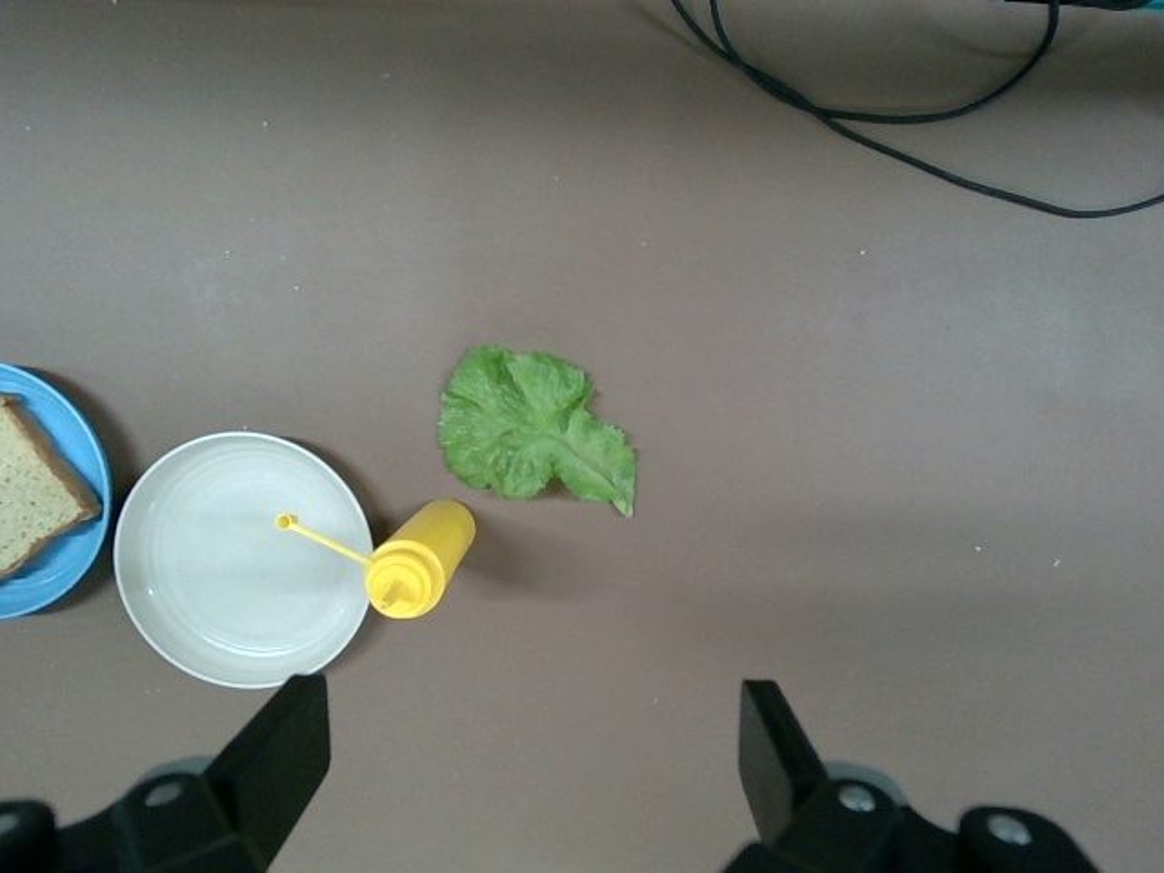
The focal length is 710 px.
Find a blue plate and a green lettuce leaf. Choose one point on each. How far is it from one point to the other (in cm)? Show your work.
Blue plate: at (66, 559), depth ≈ 54.6 cm
Green lettuce leaf: at (519, 428), depth ≈ 54.1 cm
Offset across the image ≈ 37.1 cm
Depth offset = 54.6 − 54.1 = 0.5 cm
Total distance = √(offset across the image² + depth offset²) = √(37.1² + 0.5²) = 37.1 cm
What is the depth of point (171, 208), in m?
0.53
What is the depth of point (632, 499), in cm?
54.6
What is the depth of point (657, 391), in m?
0.54
